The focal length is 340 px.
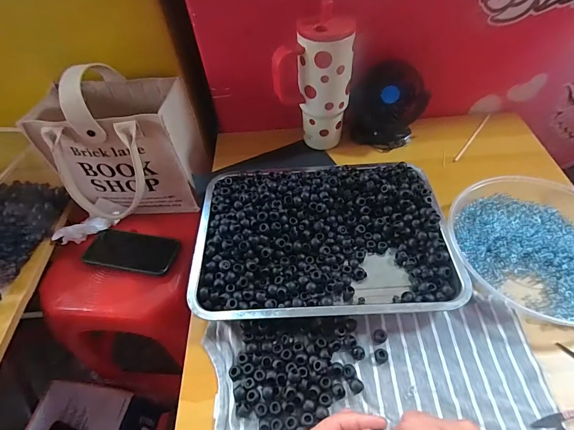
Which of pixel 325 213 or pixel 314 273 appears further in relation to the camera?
pixel 325 213

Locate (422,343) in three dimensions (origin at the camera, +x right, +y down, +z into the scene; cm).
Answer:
(16.3, 15.5, 41.2)

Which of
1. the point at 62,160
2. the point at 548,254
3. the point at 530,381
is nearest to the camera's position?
the point at 530,381

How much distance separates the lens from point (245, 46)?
22.34 inches

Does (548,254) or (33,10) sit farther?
(33,10)

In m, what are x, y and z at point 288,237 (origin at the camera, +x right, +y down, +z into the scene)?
(0.002, 0.033, 0.485)

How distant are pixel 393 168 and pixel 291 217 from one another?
0.597 ft

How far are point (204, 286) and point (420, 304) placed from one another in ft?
0.869

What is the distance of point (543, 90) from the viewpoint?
65.0cm

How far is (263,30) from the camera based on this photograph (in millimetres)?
551

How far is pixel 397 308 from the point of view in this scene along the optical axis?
399 mm

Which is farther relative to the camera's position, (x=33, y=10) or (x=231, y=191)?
(x=33, y=10)

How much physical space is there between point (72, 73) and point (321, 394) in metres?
0.531

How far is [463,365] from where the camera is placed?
395mm

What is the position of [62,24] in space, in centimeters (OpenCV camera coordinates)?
(-58.3, -49.5, 89.0)

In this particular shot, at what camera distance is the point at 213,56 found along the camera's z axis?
57.5 cm

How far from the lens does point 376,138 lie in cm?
62.6

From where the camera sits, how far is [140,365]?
96.2cm

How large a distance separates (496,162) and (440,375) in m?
0.384

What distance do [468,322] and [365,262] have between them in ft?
0.474

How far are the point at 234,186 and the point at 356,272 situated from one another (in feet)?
0.737

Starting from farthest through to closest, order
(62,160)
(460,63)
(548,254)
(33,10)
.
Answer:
(33,10)
(460,63)
(62,160)
(548,254)

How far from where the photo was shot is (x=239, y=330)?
0.434 meters
